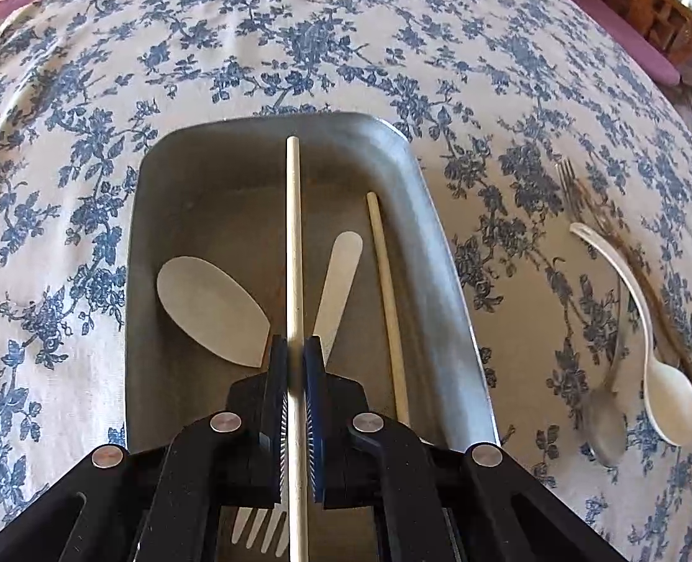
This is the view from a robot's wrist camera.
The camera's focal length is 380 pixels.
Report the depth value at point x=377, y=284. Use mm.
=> roughly 193 mm
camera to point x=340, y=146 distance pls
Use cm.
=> roughly 18.4 cm
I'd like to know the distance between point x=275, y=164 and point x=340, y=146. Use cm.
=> roughly 3.5 cm
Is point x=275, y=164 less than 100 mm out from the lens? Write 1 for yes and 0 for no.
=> 0
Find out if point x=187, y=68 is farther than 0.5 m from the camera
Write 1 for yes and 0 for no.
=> 0
